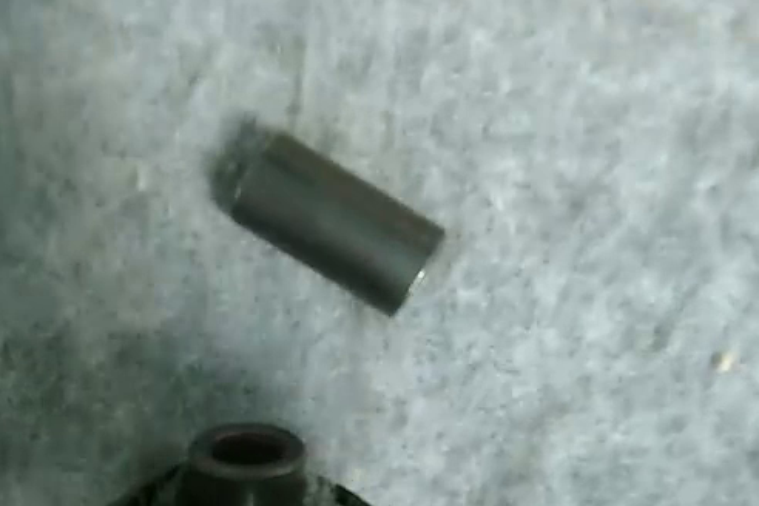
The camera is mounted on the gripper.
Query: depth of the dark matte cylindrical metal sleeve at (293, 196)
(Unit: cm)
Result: Looks like 11 cm.
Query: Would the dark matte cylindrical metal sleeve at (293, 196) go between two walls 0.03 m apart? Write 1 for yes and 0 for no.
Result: 1
